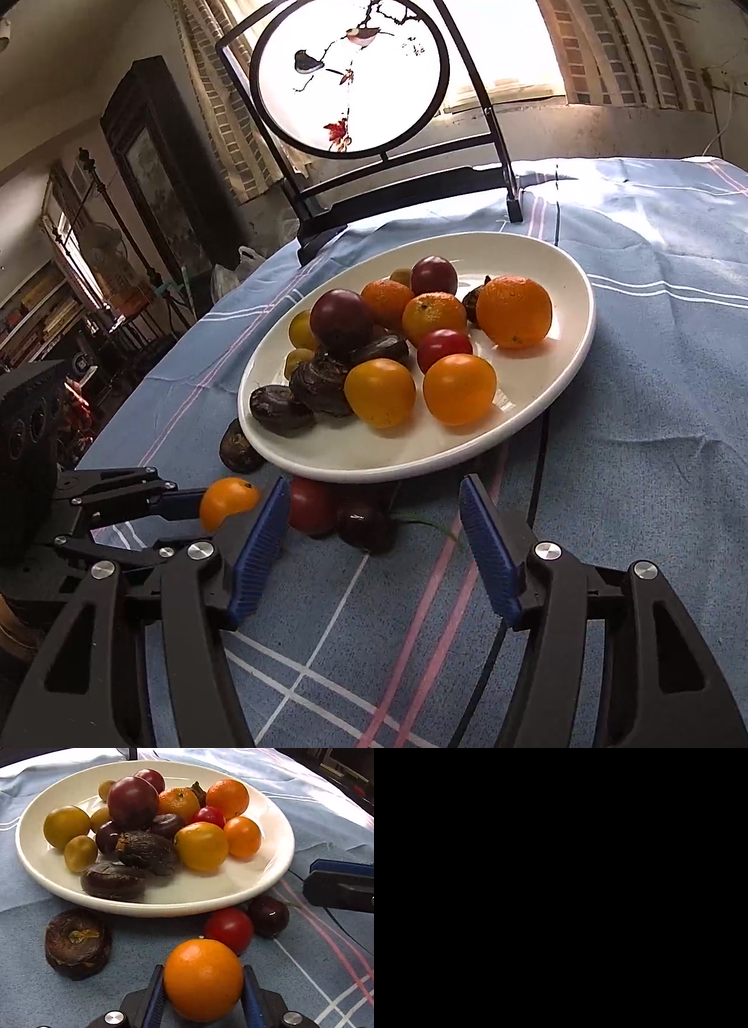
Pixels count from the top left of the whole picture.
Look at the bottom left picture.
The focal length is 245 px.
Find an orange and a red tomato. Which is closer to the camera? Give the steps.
Orange: pixel (203, 980), depth ≈ 9.8 cm
Red tomato: pixel (230, 928), depth ≈ 13.8 cm
Depths: 9.8 < 13.8
Closer to the camera: orange
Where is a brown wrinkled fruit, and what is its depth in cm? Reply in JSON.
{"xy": [77, 943], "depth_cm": 12.2}
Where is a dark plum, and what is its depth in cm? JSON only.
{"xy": [268, 915], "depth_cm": 15.3}
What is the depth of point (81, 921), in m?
0.129
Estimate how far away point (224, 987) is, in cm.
9.9
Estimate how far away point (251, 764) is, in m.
0.450
